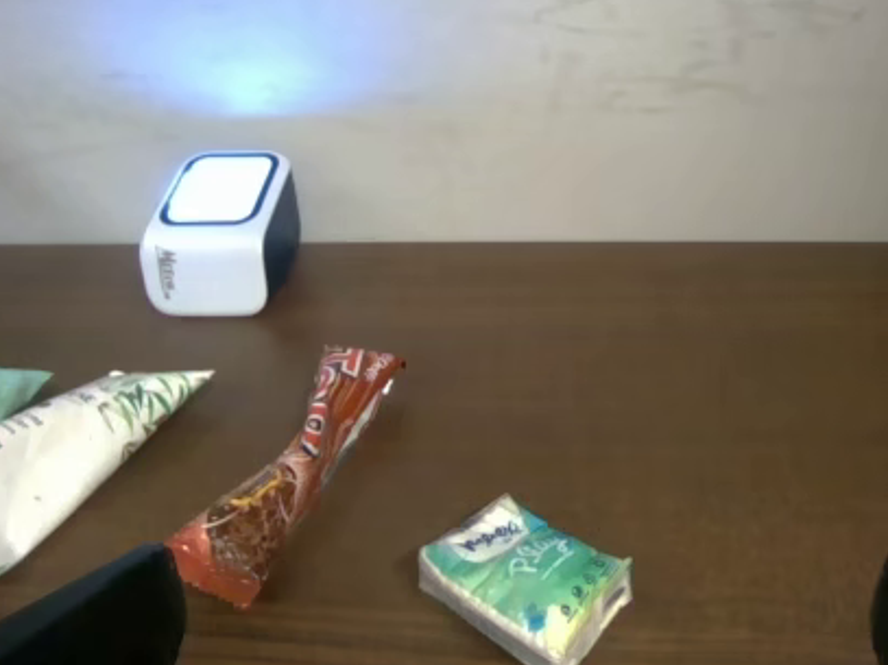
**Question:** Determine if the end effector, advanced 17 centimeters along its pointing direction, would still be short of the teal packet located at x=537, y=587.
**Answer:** no

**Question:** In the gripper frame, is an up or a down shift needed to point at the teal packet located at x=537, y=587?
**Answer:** down

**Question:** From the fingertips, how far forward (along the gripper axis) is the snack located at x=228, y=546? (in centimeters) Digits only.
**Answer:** 16.5

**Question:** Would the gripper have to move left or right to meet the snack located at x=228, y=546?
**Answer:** left

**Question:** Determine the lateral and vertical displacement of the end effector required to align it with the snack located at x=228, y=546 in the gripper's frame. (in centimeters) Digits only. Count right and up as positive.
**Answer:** -12.9, -14.3

